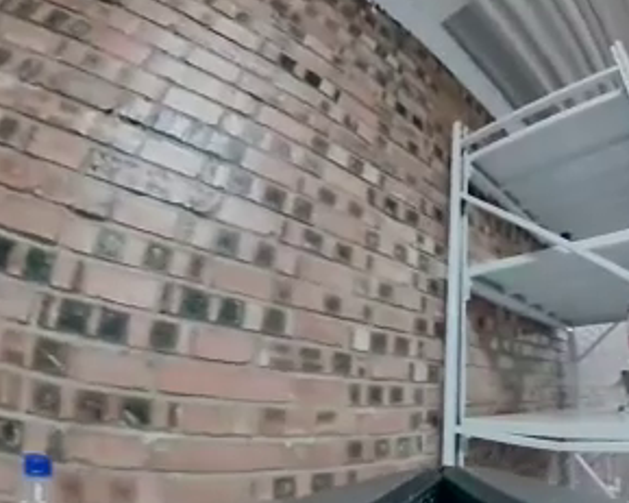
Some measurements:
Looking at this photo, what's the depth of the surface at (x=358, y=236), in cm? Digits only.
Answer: 79.5
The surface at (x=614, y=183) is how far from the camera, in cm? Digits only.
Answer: 86.9
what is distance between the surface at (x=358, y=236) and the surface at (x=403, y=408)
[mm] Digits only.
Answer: 432
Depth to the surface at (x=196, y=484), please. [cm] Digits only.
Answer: 49.2
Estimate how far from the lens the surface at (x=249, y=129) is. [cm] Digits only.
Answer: 72.8
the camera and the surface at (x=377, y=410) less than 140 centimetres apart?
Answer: yep
